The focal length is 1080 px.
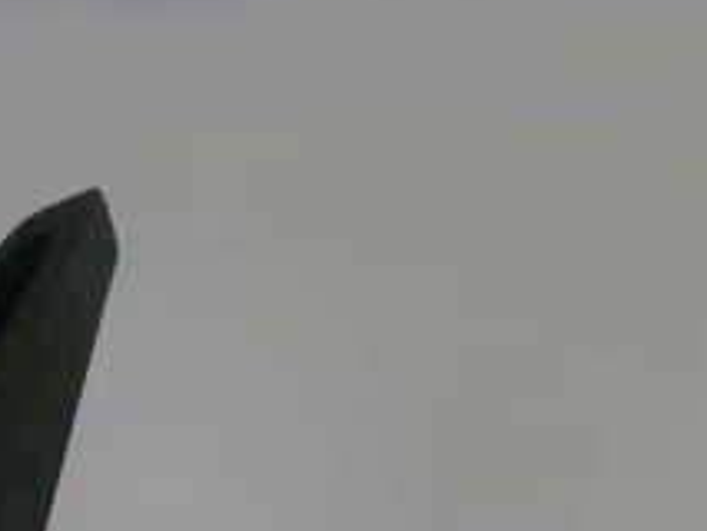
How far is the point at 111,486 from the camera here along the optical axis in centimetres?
27.7

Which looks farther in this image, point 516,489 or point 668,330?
point 668,330

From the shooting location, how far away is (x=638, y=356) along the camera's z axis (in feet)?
0.969

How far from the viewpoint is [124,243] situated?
1.134 feet

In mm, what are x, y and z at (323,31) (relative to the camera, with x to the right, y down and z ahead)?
(-11, -94, 433)

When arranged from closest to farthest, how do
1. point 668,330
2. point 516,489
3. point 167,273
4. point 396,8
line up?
1. point 516,489
2. point 668,330
3. point 167,273
4. point 396,8

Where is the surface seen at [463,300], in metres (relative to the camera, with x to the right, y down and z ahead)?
(0.033, 0.010, 0.316)

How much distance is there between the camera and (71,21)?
45.0 centimetres

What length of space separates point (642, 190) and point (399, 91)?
10.2cm

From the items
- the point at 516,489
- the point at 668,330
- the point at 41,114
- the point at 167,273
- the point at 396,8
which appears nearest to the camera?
the point at 516,489

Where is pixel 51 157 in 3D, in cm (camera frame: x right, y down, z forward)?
(-10.4, -3.7, 38.2)

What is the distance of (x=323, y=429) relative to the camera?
28.5 cm

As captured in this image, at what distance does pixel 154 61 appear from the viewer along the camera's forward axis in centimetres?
42.3

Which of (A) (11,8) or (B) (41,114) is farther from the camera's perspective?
(A) (11,8)

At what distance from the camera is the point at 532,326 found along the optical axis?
0.306 meters

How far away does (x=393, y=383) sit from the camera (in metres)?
0.295

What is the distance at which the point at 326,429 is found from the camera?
0.285 metres

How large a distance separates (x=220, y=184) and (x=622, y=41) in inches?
6.66

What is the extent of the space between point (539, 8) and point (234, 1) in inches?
5.02

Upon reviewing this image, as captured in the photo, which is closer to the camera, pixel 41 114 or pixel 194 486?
pixel 194 486

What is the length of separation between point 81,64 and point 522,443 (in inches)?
9.64

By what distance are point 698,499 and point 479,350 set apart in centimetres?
7.3
